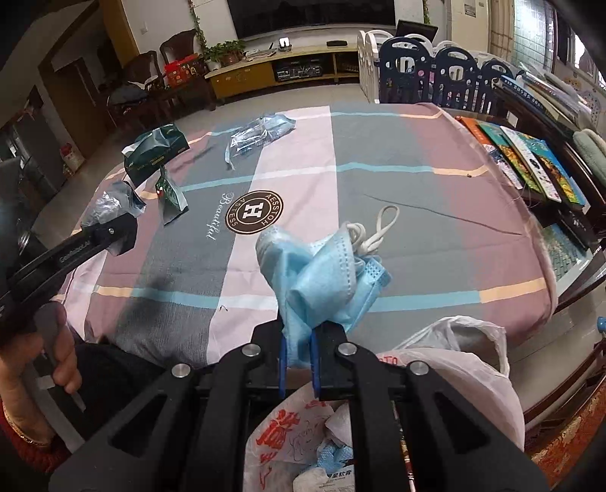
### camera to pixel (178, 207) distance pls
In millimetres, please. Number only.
335

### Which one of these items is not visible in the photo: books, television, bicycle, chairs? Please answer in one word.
Bicycle

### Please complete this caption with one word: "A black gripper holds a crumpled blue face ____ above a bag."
Mask

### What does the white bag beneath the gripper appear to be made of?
Thin plastic

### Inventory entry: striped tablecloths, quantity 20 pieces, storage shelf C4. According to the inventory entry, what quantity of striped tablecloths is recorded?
20 pieces

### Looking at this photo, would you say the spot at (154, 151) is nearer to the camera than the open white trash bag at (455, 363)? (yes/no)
No

